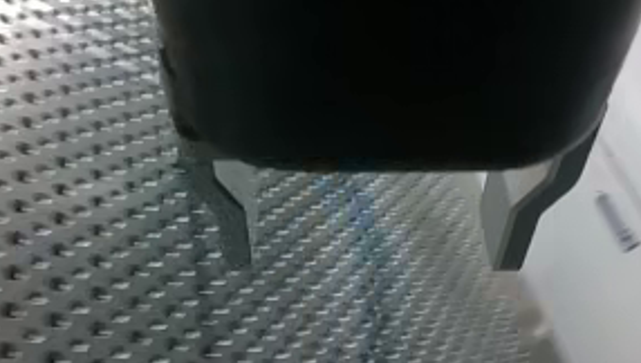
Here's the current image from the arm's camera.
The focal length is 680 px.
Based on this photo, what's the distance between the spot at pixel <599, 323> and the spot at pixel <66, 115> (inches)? 36.8 inches.
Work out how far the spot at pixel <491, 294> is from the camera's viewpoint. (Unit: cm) 61.4 centimetres.
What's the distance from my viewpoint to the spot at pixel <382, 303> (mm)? 488 millimetres.
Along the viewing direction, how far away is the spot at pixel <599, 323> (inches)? 42.3 inches.
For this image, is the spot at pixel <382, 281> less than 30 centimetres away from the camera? No.
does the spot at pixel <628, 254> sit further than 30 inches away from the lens Yes.
